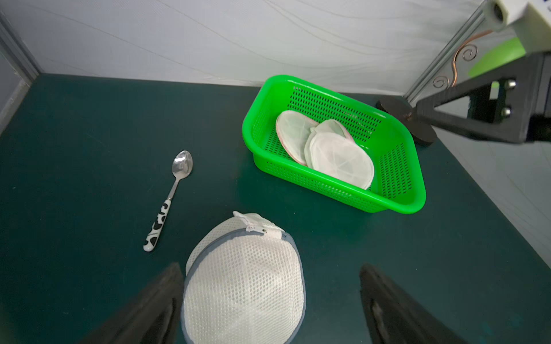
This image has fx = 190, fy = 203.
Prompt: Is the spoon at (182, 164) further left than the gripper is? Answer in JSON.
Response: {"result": true}

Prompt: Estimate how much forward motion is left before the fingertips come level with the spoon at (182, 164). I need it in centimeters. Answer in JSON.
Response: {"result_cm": 27.2}

